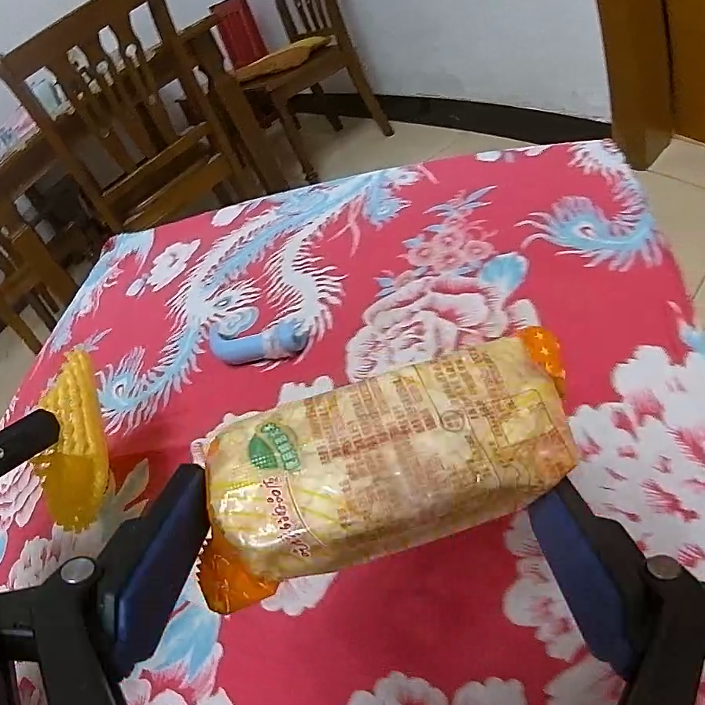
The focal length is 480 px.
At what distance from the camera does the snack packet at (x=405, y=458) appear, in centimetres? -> It's 10.3 centimetres away.
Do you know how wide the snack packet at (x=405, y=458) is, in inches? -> It measures about 1.6 inches.
